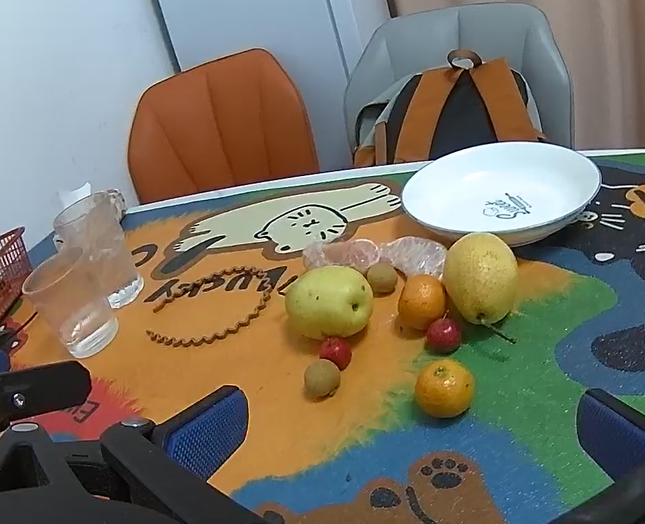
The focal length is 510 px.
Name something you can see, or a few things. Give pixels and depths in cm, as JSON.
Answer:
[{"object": "yellow-green pear", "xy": [329, 302], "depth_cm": 39.0}, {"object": "empty white plate", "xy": [499, 203], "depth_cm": 52.0}, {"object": "orange", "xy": [421, 300], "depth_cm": 38.5}, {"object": "yellow pear", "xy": [480, 278], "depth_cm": 35.8}]

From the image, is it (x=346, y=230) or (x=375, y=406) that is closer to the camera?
(x=375, y=406)

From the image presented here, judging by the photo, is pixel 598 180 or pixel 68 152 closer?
pixel 598 180

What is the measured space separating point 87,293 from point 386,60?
0.773 metres

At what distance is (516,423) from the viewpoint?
0.982 feet

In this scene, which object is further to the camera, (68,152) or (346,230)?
(68,152)

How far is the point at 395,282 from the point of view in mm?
453

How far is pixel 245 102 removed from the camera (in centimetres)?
124.6

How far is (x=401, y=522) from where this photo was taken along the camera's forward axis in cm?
26.7

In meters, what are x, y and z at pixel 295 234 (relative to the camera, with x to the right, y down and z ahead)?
(-0.033, -0.032, 0.612)

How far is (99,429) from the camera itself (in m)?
0.418

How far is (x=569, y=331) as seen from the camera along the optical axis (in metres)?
0.348

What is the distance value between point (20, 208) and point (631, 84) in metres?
1.768

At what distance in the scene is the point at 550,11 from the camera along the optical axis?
1345mm

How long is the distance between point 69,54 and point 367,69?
27.89 inches

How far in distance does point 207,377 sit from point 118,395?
0.100 meters

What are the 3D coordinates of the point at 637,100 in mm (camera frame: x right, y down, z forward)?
(1024, -553, 1410)

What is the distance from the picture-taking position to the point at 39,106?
0.976 metres
